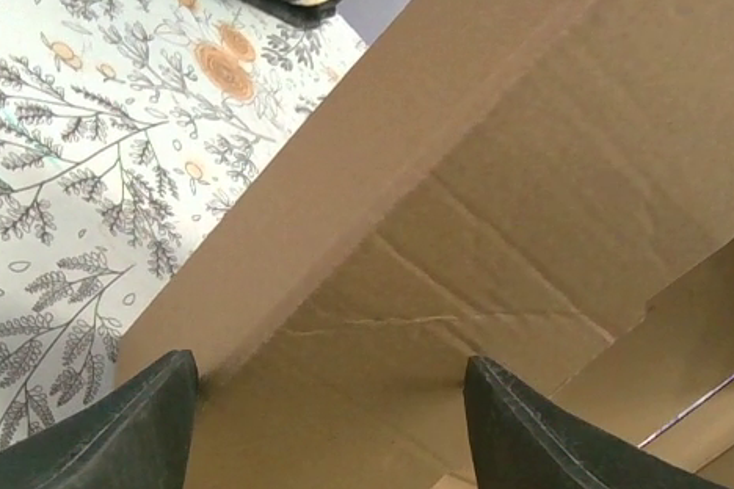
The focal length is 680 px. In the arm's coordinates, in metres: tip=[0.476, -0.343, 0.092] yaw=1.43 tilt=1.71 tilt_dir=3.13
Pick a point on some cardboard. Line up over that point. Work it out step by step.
Cardboard: at (615, 83)
Spot straight below the gripper: (333, 367)
Offset right in the picture ~ -0.003 m
Offset up in the picture ~ 0.013 m
Picture right, in the arm's axes = (cos(yaw), sin(yaw)) = (cos(1.43), sin(1.43)) = (0.140, 0.990)
Picture up, in the arm's axes = (-sin(yaw), cos(yaw)) = (-0.990, 0.140)
Move = offset right * picture right + offset up * picture up = -0.003 * (0.140, 0.990) + 0.013 * (-0.990, 0.140) = (-0.013, -0.001) m
Target = tip + move = (0.476, -0.343) + (-0.013, -0.001) = (0.463, -0.344) m
Length of the move = sqrt((-0.013)**2 + (-0.001)**2) = 0.013 m
Lined up to begin with (within 0.02 m)? 0.013 < 0.02, so yes
